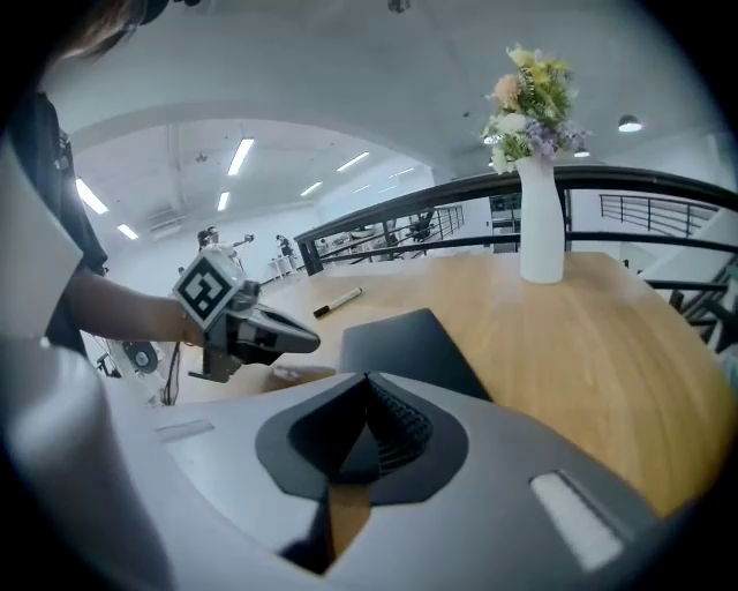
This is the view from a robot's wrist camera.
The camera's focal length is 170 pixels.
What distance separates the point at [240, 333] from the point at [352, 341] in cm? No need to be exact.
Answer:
The direct distance between the point at [240, 333] and the point at [352, 341] works out to 15 cm.
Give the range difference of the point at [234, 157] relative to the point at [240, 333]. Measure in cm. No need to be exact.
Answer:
Relative to the camera, the point at [234, 157] is deeper than the point at [240, 333] by 194 cm.
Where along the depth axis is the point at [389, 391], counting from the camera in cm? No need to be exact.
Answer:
The point at [389, 391] is at a depth of 8 cm.
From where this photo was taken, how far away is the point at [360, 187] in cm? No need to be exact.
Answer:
Relative to the camera, the point at [360, 187] sits at a depth of 526 cm.
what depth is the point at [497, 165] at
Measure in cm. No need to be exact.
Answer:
Relative to the camera, the point at [497, 165] sits at a depth of 27 cm.
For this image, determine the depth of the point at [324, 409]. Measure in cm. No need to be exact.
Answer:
The camera sees the point at [324, 409] at a depth of 7 cm.
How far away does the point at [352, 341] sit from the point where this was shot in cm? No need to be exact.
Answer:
The camera is separated from the point at [352, 341] by 26 cm.
